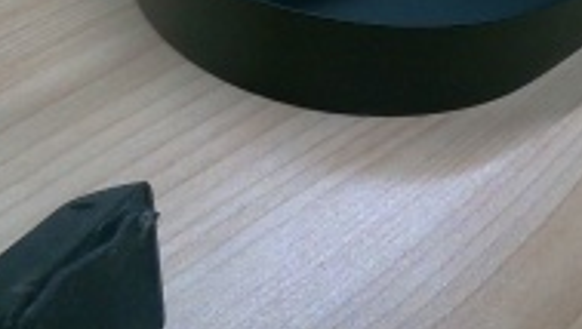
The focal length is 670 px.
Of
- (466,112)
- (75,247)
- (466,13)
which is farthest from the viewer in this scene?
(466,13)

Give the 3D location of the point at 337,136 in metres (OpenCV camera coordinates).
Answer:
(0.012, -0.007, 0.172)

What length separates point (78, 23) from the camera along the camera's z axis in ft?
0.65

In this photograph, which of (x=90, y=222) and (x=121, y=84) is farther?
(x=121, y=84)

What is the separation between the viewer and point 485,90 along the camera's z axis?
0.576ft

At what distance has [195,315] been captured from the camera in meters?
0.14

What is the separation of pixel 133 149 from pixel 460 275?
84 mm

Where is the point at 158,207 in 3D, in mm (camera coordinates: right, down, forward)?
(-30, 10, 158)

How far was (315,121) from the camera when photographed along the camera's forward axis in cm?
17.5

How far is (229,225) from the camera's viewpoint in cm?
15.4

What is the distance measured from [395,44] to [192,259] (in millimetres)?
69

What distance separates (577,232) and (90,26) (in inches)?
5.64

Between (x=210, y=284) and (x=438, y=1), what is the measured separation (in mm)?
117

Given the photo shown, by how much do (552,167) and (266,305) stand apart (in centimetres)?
8.1

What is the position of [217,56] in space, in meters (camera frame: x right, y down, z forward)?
(-0.019, -0.028, 0.180)

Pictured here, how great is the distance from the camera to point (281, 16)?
161 millimetres

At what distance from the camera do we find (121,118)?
0.18 meters

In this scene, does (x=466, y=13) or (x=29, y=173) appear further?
(x=466, y=13)

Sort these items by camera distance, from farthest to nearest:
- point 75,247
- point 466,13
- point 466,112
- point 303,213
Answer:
point 466,13, point 466,112, point 303,213, point 75,247

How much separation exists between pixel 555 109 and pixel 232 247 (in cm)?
9.7

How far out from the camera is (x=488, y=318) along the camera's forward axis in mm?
139

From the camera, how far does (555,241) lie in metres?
0.15
